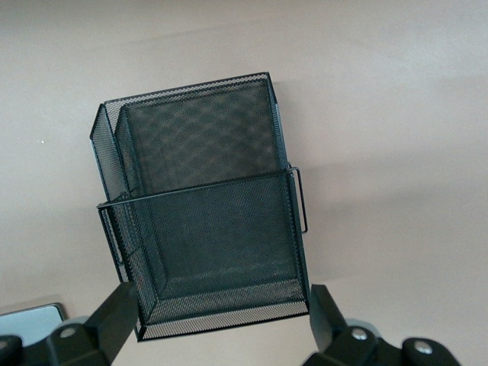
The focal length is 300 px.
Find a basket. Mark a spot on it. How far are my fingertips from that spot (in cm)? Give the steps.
Where the fingertips would meet: at (226, 291), depth ~ 16.4 cm
Basket: at (200, 210), depth ~ 52.4 cm
Forward = object depth - fingertip depth = 52.4 - 16.4 = 36.0 cm
Right of the fingertips ~ -6.9 cm
Down from the fingertips ~ -1.4 cm
Total distance = sqrt(forward**2 + right**2 + down**2) = sqrt(36.0**2 + (-6.9)**2 + (-1.4)**2) = 36.7 cm
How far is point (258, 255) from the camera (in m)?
0.54
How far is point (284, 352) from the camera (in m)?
0.58
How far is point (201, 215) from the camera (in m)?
0.53
